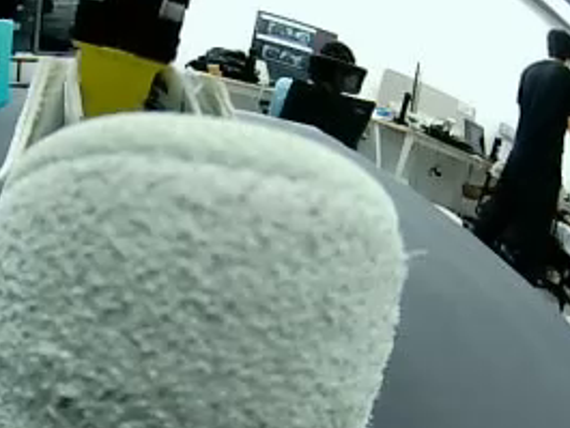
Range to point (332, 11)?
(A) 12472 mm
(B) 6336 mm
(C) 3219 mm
(C)

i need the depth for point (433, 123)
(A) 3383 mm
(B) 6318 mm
(A)

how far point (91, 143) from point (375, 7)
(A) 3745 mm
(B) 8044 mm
(A)

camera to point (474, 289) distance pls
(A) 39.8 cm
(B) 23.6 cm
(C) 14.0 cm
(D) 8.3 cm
(A)

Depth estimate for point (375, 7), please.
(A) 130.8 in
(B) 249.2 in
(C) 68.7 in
(A)

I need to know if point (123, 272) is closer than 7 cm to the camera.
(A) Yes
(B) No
(A)

